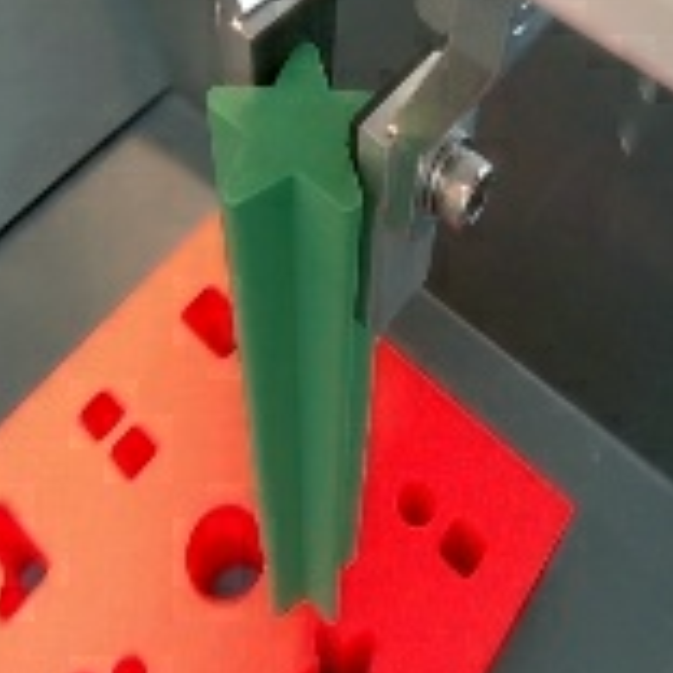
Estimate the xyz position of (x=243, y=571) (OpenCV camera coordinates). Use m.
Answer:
(-0.047, 0.090, 0.337)

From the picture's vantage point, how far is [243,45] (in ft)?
0.430

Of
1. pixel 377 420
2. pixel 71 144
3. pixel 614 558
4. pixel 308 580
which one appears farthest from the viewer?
pixel 71 144

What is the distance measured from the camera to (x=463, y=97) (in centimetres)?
11.4

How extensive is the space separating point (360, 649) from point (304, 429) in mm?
151

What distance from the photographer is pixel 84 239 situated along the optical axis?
450 mm

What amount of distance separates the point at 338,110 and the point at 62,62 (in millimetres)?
424

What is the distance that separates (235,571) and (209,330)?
103 mm

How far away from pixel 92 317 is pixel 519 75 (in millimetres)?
271

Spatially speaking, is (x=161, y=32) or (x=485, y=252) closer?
(x=485, y=252)

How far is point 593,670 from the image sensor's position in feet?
1.066

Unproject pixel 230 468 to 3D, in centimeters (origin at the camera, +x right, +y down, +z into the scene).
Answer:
(-5.0, 4.7, 31.5)

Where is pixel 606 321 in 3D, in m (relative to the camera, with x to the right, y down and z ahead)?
(0.142, -0.006, 0.364)

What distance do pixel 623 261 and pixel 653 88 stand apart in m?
0.066

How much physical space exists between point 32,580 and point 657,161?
0.340 metres

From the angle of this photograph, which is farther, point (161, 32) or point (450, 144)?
point (161, 32)

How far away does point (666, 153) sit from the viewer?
1.029 feet

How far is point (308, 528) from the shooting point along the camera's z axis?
19.0 centimetres

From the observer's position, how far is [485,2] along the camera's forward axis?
0.102m

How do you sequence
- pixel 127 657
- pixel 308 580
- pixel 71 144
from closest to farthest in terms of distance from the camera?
pixel 308 580
pixel 127 657
pixel 71 144

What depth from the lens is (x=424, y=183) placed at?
11.9cm

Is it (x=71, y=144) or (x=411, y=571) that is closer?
(x=411, y=571)

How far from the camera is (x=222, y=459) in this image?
0.317m
